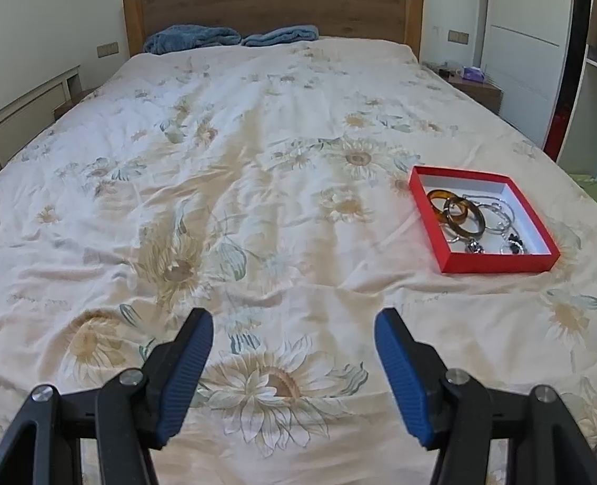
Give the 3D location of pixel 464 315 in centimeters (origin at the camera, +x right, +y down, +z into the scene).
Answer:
(18.9, 8.4, 32.7)

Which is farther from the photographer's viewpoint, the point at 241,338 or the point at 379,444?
the point at 241,338

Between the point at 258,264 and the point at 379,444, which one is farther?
the point at 258,264

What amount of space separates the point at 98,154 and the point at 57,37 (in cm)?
161.5

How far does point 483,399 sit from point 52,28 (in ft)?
7.808

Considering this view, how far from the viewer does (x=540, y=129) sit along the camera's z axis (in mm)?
1330

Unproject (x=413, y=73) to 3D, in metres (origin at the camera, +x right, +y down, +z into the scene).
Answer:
(0.516, -0.746, 1.239)

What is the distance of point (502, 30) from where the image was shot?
1406 mm

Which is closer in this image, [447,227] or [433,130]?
[447,227]

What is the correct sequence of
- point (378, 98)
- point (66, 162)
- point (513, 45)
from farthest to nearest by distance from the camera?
point (513, 45)
point (378, 98)
point (66, 162)

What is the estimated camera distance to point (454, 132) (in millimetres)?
703

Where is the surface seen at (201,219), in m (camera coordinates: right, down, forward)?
(-0.144, -0.034, 0.466)

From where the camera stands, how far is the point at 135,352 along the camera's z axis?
0.280 metres

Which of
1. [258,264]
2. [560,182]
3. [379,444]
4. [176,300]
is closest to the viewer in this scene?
[379,444]

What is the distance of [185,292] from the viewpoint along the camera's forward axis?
14.52 inches

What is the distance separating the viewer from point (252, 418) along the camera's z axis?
0.245 meters

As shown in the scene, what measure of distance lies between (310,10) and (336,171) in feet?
5.189

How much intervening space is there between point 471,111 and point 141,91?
1201 mm

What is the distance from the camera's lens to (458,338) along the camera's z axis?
11.96 inches

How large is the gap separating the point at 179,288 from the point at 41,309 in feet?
0.660

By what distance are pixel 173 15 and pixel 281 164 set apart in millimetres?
1671

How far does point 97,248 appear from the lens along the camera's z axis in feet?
1.227

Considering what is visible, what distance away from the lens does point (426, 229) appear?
17.21 inches
